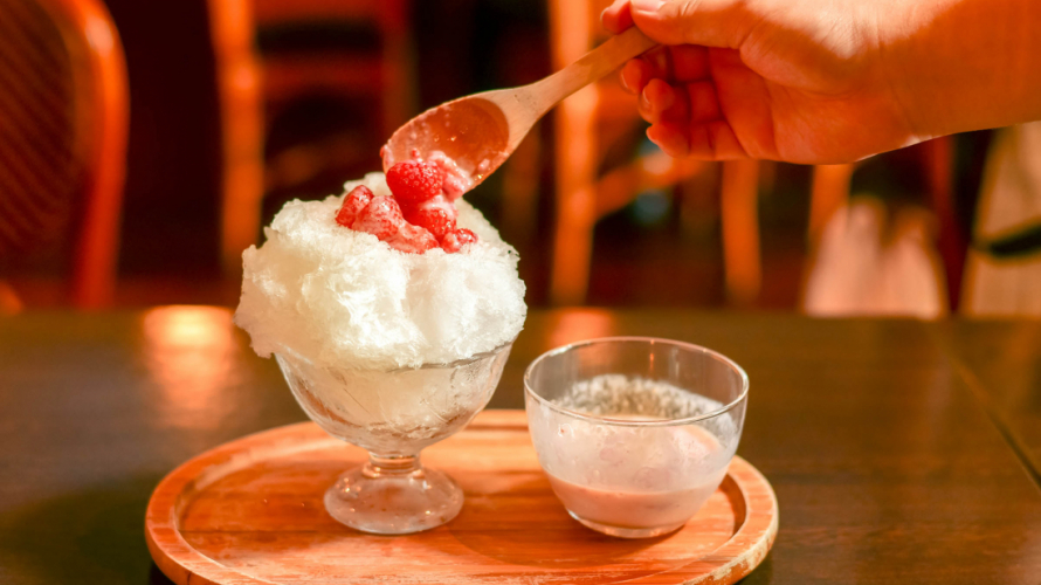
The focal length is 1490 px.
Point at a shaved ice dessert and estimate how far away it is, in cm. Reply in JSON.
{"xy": [385, 308], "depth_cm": 60.2}
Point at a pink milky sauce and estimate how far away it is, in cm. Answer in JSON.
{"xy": [645, 494], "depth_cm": 62.0}
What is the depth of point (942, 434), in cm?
74.4
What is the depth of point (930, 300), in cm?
142.1
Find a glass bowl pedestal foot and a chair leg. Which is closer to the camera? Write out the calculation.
Glass bowl pedestal foot: pixel (393, 496), depth ≈ 66.7 cm
Chair leg: pixel (573, 198), depth ≈ 181.2 cm
Comparison: 66.7 < 181.2
Closer to the camera: glass bowl pedestal foot
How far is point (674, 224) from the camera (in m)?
2.189
